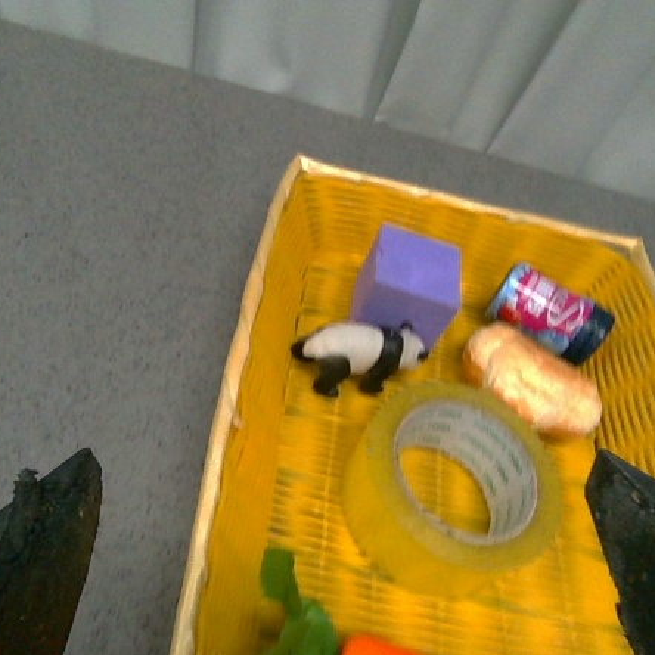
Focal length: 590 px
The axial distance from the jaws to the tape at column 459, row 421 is 20.8 centimeters.
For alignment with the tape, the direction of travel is right.
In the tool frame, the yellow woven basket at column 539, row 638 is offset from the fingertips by 13.0 centimeters right, 22.5 centimeters down and 12.3 centimeters forward.
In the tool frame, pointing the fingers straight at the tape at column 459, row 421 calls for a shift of 9.5 centimeters right and 14.0 centimeters down.
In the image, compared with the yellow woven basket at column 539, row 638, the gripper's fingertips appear higher.
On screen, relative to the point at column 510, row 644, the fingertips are higher.
